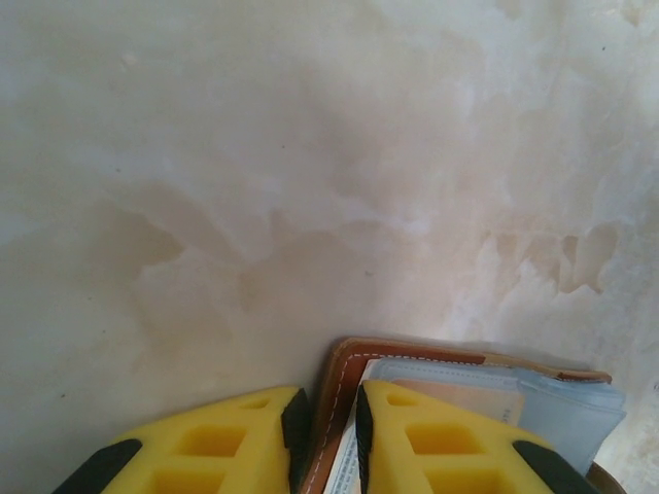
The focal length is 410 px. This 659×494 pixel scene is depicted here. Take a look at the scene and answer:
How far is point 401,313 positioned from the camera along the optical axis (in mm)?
100

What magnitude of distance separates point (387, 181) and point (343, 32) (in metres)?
0.030

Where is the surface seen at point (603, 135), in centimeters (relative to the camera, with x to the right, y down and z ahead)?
(8.9, -3.6, 12.7)

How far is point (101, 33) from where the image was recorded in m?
0.053

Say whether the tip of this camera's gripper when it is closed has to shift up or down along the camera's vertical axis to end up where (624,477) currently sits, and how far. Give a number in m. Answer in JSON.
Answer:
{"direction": "down", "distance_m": 0.113}

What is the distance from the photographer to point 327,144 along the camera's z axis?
2.98 inches

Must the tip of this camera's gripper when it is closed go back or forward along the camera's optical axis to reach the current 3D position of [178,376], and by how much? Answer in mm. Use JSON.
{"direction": "back", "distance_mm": 20}

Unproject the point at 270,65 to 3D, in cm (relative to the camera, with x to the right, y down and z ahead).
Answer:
(-0.9, -3.0, 6.6)

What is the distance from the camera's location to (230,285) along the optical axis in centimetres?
7.4

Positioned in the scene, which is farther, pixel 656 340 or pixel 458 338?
pixel 656 340

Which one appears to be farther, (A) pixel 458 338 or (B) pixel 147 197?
(A) pixel 458 338

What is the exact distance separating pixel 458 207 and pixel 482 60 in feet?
0.110

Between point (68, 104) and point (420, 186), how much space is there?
6.8 centimetres

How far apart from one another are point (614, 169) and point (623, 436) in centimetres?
18.5

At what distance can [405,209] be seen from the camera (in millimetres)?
91

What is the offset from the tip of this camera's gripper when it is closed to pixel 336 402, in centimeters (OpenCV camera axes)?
(0.2, 0.0, -0.4)

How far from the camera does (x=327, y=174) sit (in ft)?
0.255

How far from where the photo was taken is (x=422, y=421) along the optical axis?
0.070 metres

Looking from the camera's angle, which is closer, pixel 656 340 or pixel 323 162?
pixel 323 162

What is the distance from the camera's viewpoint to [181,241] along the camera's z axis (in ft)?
0.219

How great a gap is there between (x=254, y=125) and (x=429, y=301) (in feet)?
0.209

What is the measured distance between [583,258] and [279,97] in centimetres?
12.8

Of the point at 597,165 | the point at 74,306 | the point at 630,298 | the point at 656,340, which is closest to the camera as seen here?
the point at 74,306

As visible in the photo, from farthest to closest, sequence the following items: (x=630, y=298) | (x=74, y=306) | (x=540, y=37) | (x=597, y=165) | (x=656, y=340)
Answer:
(x=656, y=340) > (x=630, y=298) > (x=597, y=165) > (x=540, y=37) > (x=74, y=306)

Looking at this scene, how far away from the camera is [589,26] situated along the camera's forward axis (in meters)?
0.107

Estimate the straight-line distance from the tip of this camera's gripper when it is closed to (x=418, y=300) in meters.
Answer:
0.033

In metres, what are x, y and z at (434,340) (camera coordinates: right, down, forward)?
(0.030, 0.024, 0.110)
